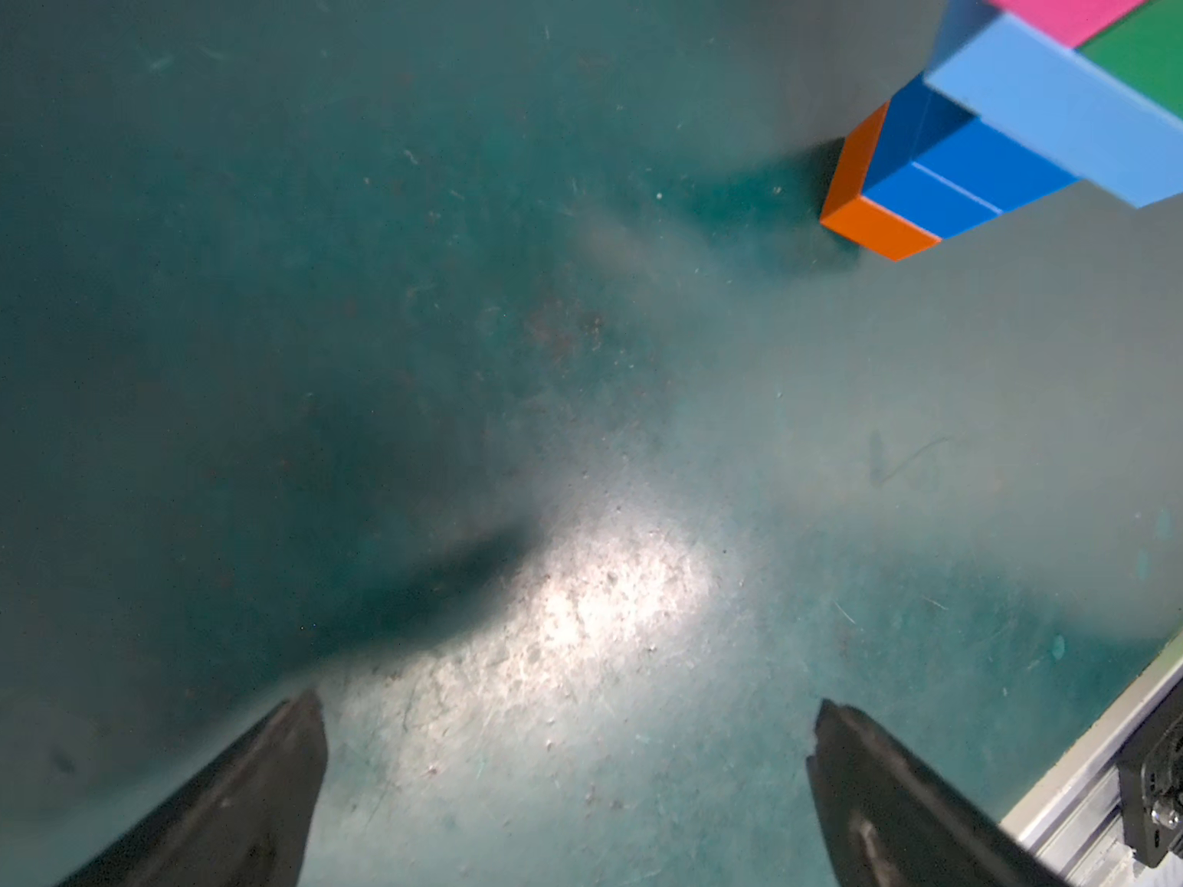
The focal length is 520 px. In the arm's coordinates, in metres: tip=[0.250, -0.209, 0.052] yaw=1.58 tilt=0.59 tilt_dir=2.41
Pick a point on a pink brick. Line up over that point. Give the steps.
Pink brick: pixel (1065, 30)
Where the gripper would land: (506, 650)
Gap right in the image ≈ 0.071 m
Gap up in the image ≈ 0.114 m
Image right, in the arm's axes = (cos(yaw), sin(yaw)) = (cos(1.58), sin(1.58)) = (-0.009, 1.000)
Image up, in the arm's axes = (-sin(yaw), cos(yaw)) = (-1.000, -0.009)
Move = gap right × image right + gap up × image up = 0.071 × (-0.009, 1.000) + 0.114 × (-1.000, -0.009) = (-0.115, 0.070) m
Goal = tip + move = (0.250, -0.209) + (-0.115, 0.070) = (0.135, -0.139) m
Length of the move = √((-0.115)² + 0.070²) = 0.135 m
Lined up to begin with (within 0.02 m)? 0.135 ≥ 0.02, so no
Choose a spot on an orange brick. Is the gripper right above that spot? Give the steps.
Orange brick: pixel (856, 218)
Where the gripper would land: (506, 650)
Gap right in the image ≈ 0.106 m
Gap up in the image ≈ 0.112 m
Image right, in the arm's axes = (cos(yaw), sin(yaw)) = (cos(1.58), sin(1.58)) = (-0.009, 1.000)
Image up, in the arm's axes = (-sin(yaw), cos(yaw)) = (-1.000, -0.009)
Move = gap right × image right + gap up × image up = 0.106 × (-0.009, 1.000) + 0.112 × (-1.000, -0.009) = (-0.113, 0.105) m
Goal = tip + move = (0.250, -0.209) + (-0.113, 0.105) = (0.137, -0.104) m
Length of the move = √((-0.113)² + 0.105²) = 0.154 m
Lined up (within 0.02 m)? 0.154 ≥ 0.02, so no
